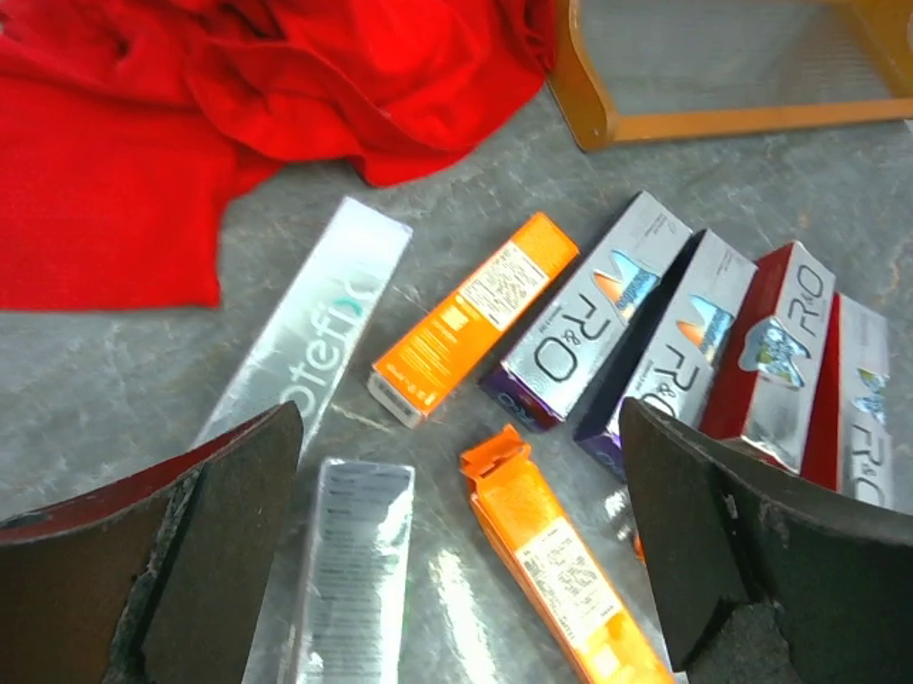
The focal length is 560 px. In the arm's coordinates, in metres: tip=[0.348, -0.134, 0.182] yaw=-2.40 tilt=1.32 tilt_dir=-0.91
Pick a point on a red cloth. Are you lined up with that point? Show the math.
Red cloth: pixel (147, 110)
Where the gripper would land, going straight down: (376, 495)
Offset right in the image ≈ -0.135 m
Offset up in the image ≈ 0.187 m
Image right, in the arm's axes = (cos(yaw), sin(yaw)) = (cos(-2.40), sin(-2.40)) = (-0.737, -0.675)
Image up, in the arm's axes = (-sin(yaw), cos(yaw)) = (0.675, -0.737)
Move = offset right × image right + offset up × image up = -0.135 × (-0.737, -0.675) + 0.187 × (0.675, -0.737) = (0.226, -0.047) m
Goal = tip + move = (0.348, -0.134) + (0.226, -0.047) = (0.574, -0.181) m
Distance to move = √(0.226² + (-0.047)²) = 0.231 m
Lined up (within 0.02 m)? 0.231 ≥ 0.02, so no
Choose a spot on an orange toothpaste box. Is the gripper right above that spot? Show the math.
Orange toothpaste box: pixel (528, 527)
Where the gripper would land, going straight down: (376, 495)
Offset right in the image ≈ 0.082 m
Offset up in the image ≈ -0.011 m
Image right, in the arm's axes = (cos(yaw), sin(yaw)) = (cos(-2.40), sin(-2.40)) = (-0.737, -0.675)
Image up, in the arm's axes = (-sin(yaw), cos(yaw)) = (0.675, -0.737)
Move = offset right × image right + offset up × image up = 0.082 × (-0.737, -0.675) + (-0.011) × (0.675, -0.737) = (-0.068, -0.047) m
Goal = tip + move = (0.348, -0.134) + (-0.068, -0.047) = (0.280, -0.181) m
Distance to move = √((-0.068)² + (-0.047)²) = 0.083 m
Lined up (within 0.02 m)? 0.083 ≥ 0.02, so no
